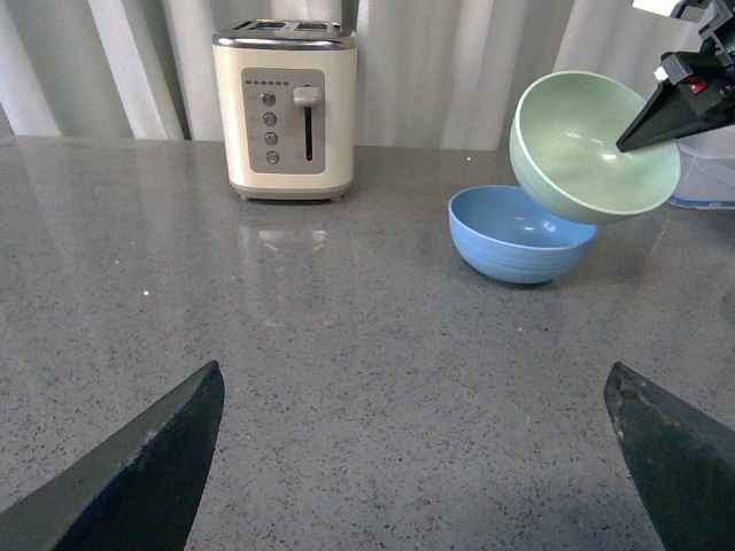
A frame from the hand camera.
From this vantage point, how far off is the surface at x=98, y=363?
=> 31.7 centimetres
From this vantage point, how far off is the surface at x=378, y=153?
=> 74.6 centimetres
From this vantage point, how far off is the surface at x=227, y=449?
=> 26.4 centimetres
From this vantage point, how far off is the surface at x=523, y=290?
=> 41.6 centimetres
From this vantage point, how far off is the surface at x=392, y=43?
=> 68.2 centimetres
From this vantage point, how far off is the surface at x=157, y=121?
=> 73.8 centimetres
